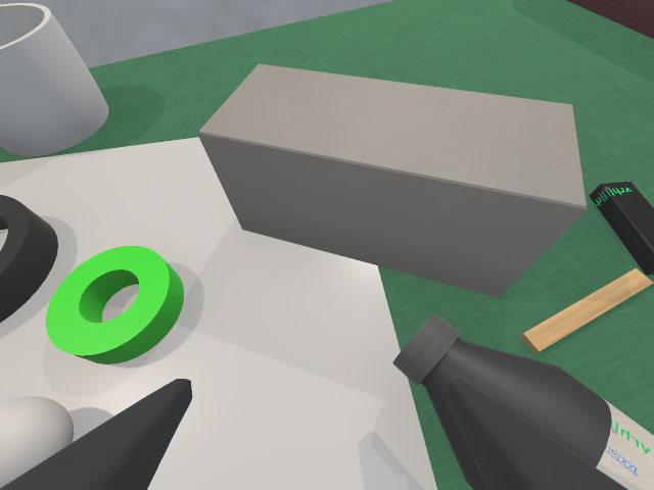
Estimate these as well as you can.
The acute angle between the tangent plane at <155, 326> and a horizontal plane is 89°.
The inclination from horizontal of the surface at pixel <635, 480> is 2°.
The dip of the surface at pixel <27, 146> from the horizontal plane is 82°.
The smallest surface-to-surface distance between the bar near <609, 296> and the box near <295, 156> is 0.02 meters.
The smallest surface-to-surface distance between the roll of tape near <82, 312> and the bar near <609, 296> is 0.19 meters.
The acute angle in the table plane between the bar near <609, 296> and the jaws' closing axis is 26°.
